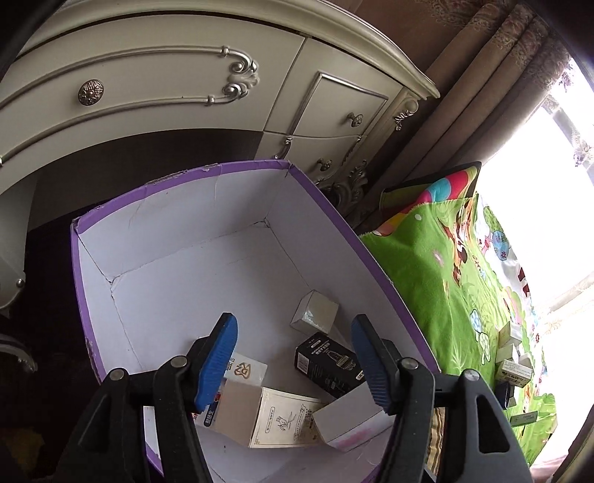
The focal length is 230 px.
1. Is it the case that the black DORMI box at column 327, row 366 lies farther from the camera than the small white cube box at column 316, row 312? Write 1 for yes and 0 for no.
0
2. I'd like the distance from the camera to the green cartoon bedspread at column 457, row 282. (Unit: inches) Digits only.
11.5
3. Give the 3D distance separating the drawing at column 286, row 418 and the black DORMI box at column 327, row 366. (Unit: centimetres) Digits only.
7.6
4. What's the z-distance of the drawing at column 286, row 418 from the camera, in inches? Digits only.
6.1
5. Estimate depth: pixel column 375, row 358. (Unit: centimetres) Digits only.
7.7
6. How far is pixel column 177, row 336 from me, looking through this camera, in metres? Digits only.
0.212
